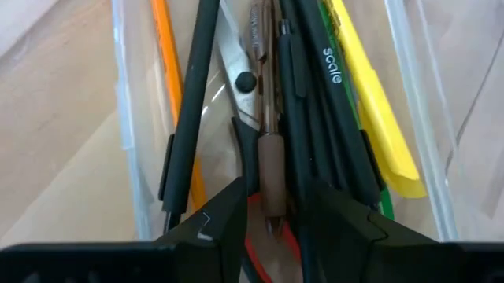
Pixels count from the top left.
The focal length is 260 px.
1. What vertical correction in the tool frame aligns the tool tip with the school supplies at (315, 118) (mm)? Number only. Use signs: + is down.
-27
2. Is the school supplies at (315, 118) left or right of the robot hand?
right
3. If we only count the gripper's forward direction, how far is the school supplies at (315, 118) from the fingertips (mm)? Number only.
16
